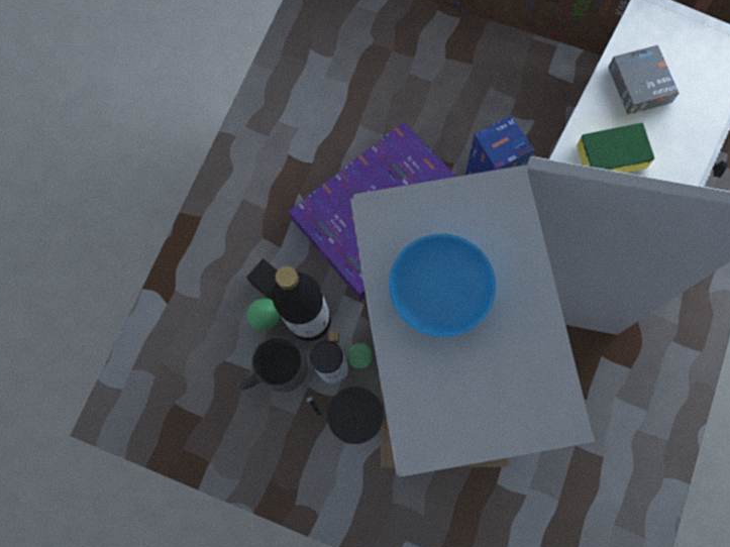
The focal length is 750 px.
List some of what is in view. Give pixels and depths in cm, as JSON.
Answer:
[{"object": "bowl", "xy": [442, 285], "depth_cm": 70.3}, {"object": "block", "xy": [264, 278], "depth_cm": 129.7}, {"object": "coaster", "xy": [354, 415], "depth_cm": 128.1}, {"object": "bottle", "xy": [301, 304], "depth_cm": 111.7}]

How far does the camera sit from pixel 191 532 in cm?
214.9

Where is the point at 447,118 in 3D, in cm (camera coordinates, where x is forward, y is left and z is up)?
(142.7, -15.9, 29.7)

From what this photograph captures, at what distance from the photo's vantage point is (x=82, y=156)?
2475 mm

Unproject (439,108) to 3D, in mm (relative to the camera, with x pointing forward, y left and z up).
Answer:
(1434, -144, 318)

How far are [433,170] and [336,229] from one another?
0.207 meters

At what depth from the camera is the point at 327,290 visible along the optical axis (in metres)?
1.347

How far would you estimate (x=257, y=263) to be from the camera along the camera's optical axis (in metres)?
1.305

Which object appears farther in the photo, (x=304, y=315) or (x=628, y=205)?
(x=304, y=315)

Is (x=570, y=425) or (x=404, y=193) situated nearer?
(x=570, y=425)

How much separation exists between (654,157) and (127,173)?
1845mm

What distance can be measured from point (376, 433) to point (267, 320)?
0.268m

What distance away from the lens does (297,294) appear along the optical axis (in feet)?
3.579

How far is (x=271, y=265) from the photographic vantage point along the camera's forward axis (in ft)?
4.271

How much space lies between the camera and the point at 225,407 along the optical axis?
1.299 meters

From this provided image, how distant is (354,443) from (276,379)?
0.575 ft

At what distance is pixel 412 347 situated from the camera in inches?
27.26

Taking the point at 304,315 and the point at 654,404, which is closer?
the point at 304,315
